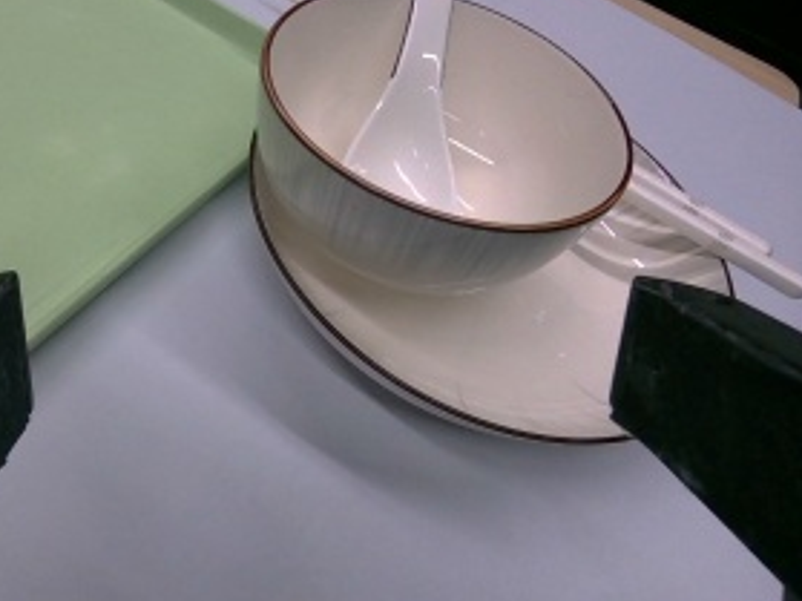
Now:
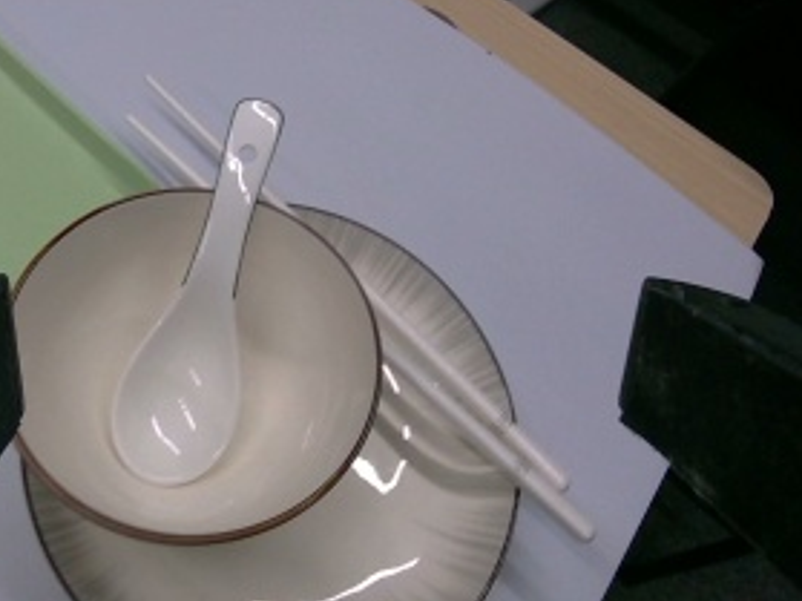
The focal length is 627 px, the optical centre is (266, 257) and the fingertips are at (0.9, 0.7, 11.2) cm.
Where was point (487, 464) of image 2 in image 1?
[681, 250]
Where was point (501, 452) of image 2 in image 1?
[703, 226]
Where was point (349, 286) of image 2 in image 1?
[567, 65]
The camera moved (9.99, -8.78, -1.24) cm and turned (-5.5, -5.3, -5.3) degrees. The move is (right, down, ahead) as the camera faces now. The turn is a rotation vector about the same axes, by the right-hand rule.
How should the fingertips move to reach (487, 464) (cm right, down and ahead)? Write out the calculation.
In image 1: (681, 250)
Lens distortion: small
With the camera's turn undone = (681, 250) rotated by (5.5, 5.3, 5.3) degrees = (773, 231)
Disparity in x = 773 - 487 = 286 px
Pixels from centre = 773 - 266 = 507 px
Depth = (focal length * move right - pixels from centre * move ahead) / disparity = (627 * 9.99 - 507 * (-1.24)) / 286 = (6263.73 - (-628.68)) / 286 = 6892.41 / 286 = 24.1 cm
Right of the camera = (x - centre x) * depth / focal length = (487 - 266) * 24.1 / 627 = 8.5 cm
Down from the camera = (y - centre y) * depth / focal length = (464 - 257) * 24.1 / 627 = 8.0 cm
Offset = (right, down, depth) - fingertips = (8.5, 8.0, 24.1) - (0.9, 0.7, 11.2) = (7.6, 7.3, 12.9) cm
Between the fingers? no
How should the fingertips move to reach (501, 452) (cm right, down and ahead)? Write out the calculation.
In image 1: (703, 226)
Lens distortion: small
With the camera's turn undone = (703, 226) rotated by (5.5, 5.3, 5.3) degrees = (803, 208)
Disparity in x = 803 - 501 = 302 px
Pixels from centre = 803 - 266 = 537 px
Depth = (focal length * move right - pixels from centre * move ahead) / disparity = (627 * 9.99 - 537 * (-1.24)) / 302 = (6263.73 - (-665.88)) / 302 = 6929.61 / 302 = 22.9 cm
Right of the camera = (x - centre x) * depth / focal length = (501 - 266) * 22.9 / 627 = 8.6 cm
Down from the camera = (y - centre y) * depth / focal length = (452 - 257) * 22.9 / 627 = 7.1 cm
Offset = (right, down, depth) - fingertips = (8.6, 7.1, 22.9) - (0.9, 0.7, 11.2) = (7.7, 6.4, 11.7) cm
Between the fingers? no
